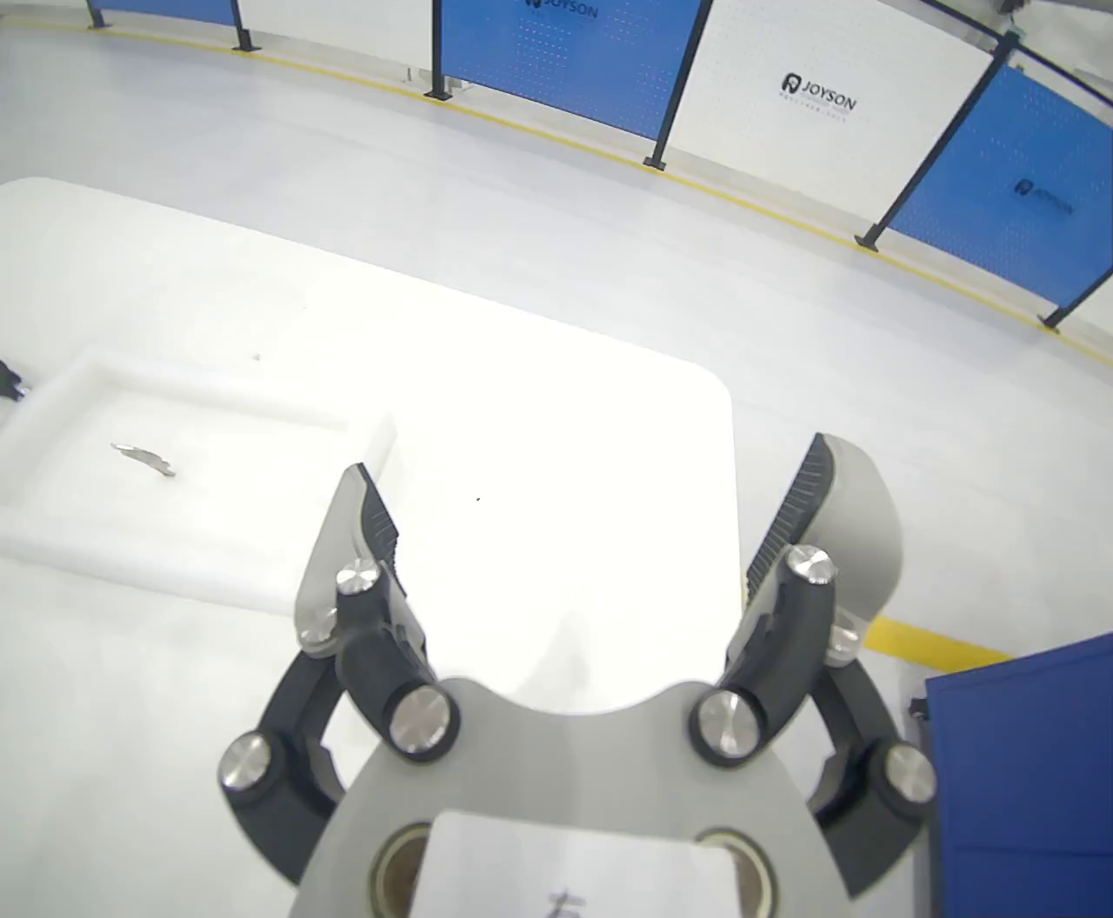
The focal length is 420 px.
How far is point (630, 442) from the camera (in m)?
0.423
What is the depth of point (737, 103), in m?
2.332
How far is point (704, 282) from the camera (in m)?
1.972
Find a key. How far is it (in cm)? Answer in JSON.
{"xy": [143, 458], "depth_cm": 28.8}
